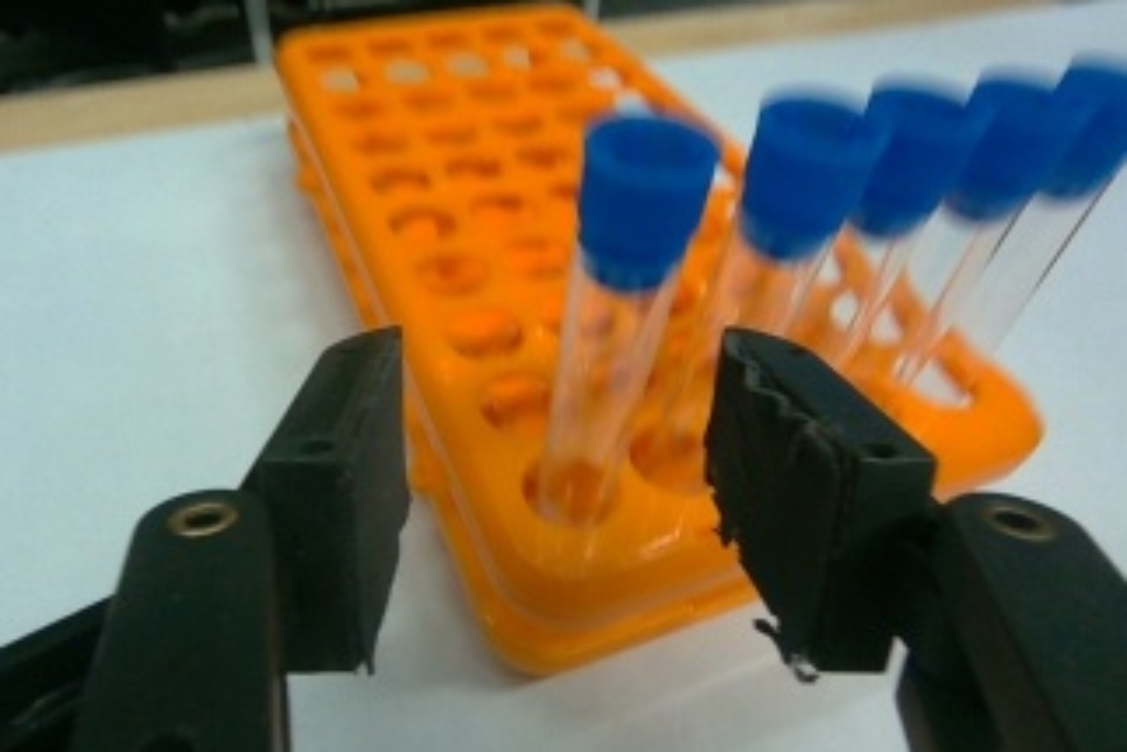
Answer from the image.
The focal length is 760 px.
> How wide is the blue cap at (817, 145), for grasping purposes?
Roughly 1.4 cm.
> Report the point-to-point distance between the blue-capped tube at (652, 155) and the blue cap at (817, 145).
Roughly 2.1 cm.
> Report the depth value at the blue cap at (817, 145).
Roughly 9.4 cm.
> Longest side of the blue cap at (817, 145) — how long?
Roughly 2.1 cm.
